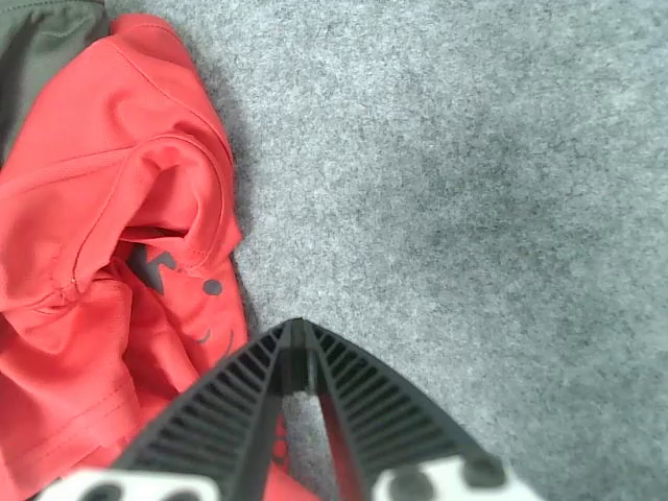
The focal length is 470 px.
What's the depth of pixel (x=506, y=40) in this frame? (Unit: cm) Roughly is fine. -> About 23 cm.
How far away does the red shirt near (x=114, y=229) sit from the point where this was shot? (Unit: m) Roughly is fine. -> It's 0.19 m away.
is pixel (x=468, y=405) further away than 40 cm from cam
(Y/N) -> N
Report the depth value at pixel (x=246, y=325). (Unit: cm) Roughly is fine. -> Close to 24 cm.
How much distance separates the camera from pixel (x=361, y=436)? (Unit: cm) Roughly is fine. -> It's 9 cm away.
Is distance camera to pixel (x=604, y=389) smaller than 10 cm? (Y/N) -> N
